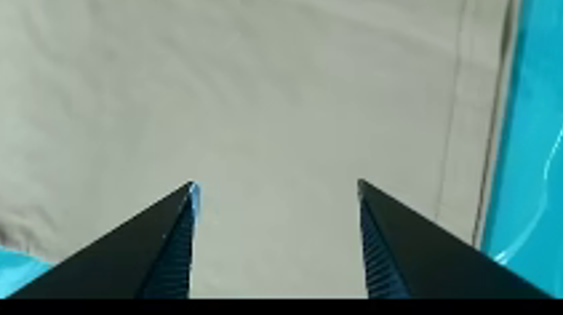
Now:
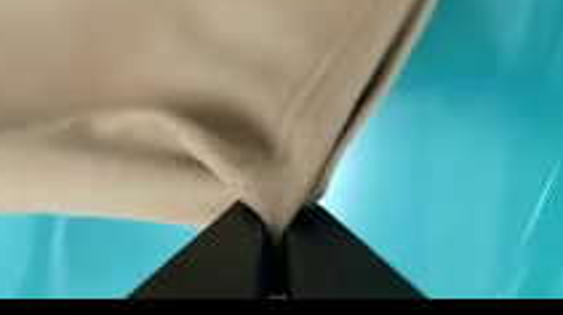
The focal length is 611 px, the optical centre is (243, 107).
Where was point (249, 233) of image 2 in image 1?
on the gripper
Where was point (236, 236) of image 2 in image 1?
on the gripper
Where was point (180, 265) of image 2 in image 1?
on the gripper
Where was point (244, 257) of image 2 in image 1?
on the gripper
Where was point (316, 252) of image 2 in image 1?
on the gripper
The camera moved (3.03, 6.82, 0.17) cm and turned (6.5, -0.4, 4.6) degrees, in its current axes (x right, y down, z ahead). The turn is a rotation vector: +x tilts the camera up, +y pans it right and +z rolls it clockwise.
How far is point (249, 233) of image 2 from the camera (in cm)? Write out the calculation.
Match in image 1: it moves with the camera, so can't triangulate
Depth by eye ≈ 13.2 cm
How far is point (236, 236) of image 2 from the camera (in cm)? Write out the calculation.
Match in image 1: it moves with the camera, so can't triangulate
Depth by eye ≈ 13.0 cm
